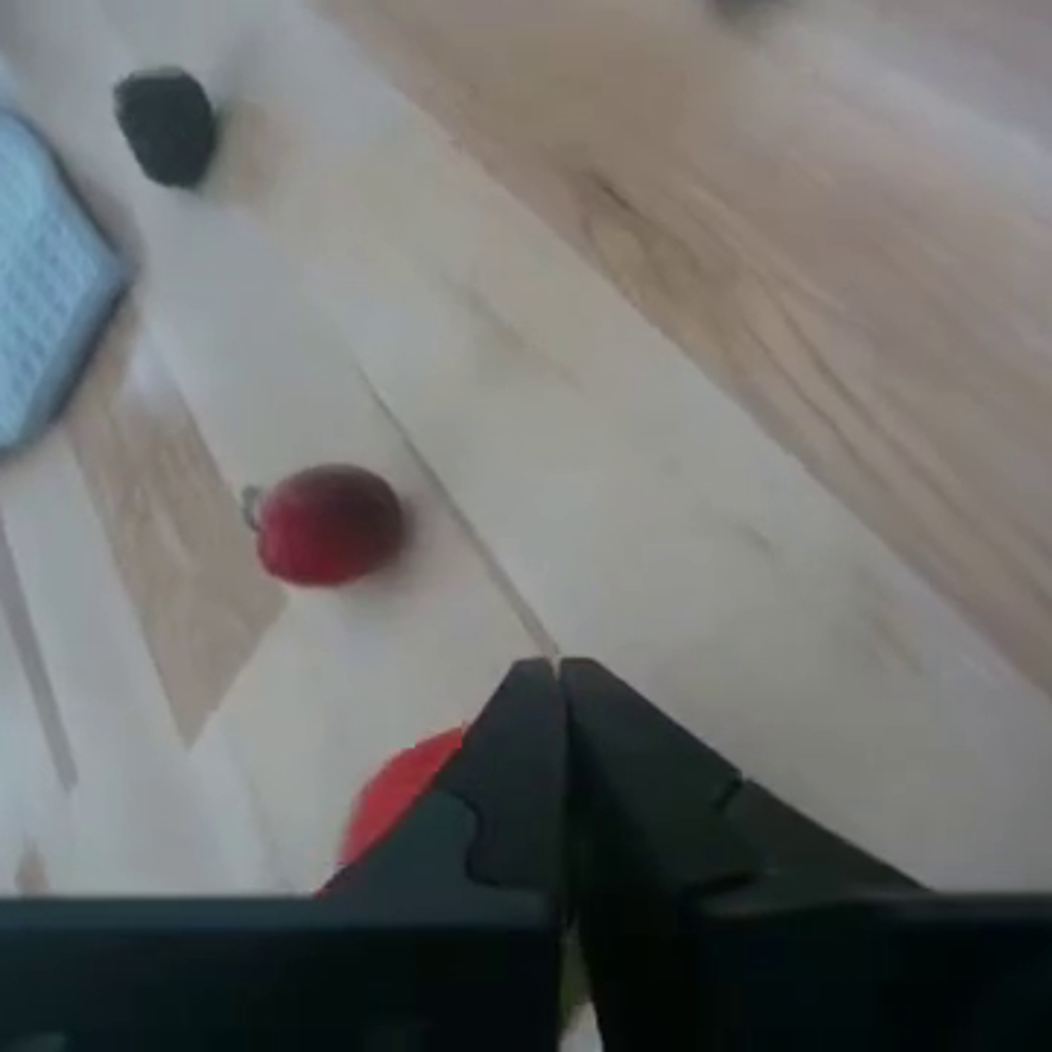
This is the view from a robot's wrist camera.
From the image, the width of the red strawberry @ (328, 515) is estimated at 25 mm.
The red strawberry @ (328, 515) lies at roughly 158 mm from the camera.
